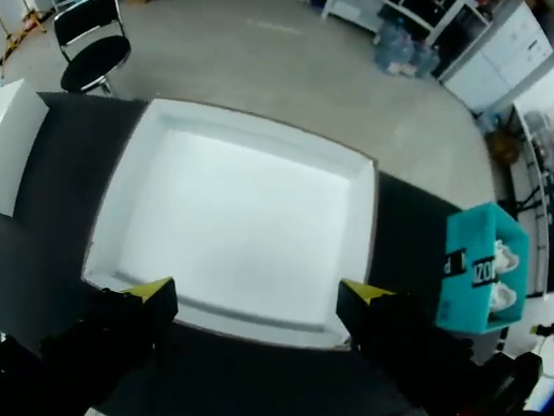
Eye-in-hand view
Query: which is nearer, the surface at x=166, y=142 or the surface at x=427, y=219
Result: Pretty sure it's the surface at x=166, y=142.
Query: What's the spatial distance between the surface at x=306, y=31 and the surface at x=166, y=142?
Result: roughly 2.07 m
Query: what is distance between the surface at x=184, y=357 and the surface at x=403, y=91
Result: Close to 2.41 m.
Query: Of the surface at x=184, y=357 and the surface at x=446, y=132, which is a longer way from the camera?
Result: That would be the surface at x=446, y=132.
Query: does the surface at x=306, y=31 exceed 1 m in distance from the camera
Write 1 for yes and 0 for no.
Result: 1
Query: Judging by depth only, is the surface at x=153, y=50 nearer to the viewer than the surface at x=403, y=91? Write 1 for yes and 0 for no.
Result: 1
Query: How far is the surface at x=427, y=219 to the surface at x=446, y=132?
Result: It's about 2.05 m.
